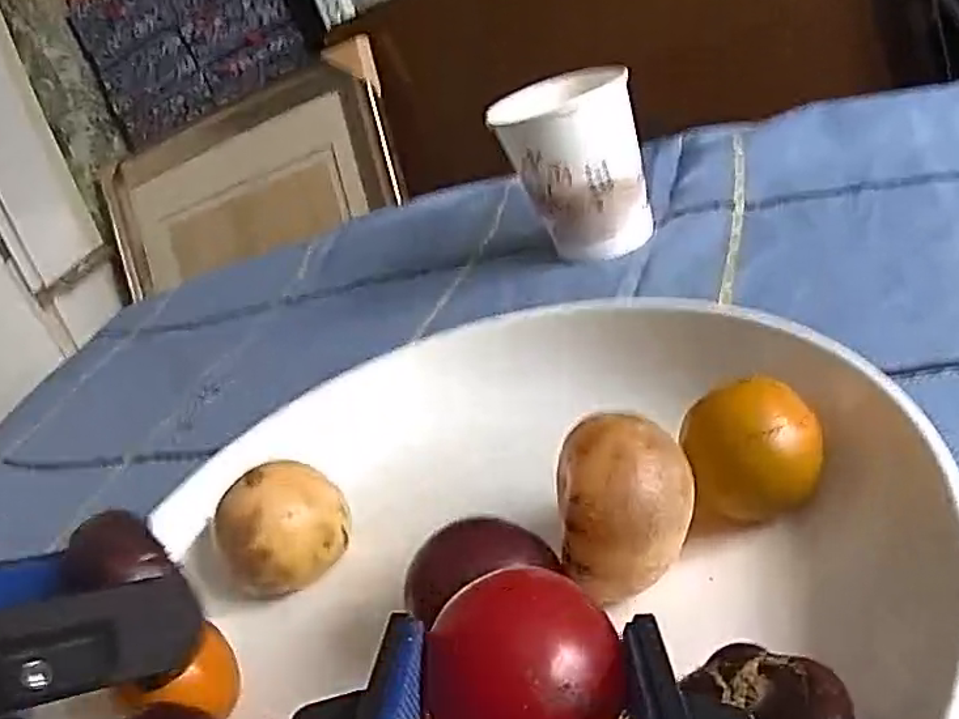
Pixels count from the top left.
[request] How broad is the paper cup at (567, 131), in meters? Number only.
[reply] 0.06
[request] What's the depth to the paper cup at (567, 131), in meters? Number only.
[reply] 0.36
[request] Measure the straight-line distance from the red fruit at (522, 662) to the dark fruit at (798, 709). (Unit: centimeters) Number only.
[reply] 6
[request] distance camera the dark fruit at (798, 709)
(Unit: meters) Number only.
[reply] 0.14
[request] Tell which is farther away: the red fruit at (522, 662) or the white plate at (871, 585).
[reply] white plate
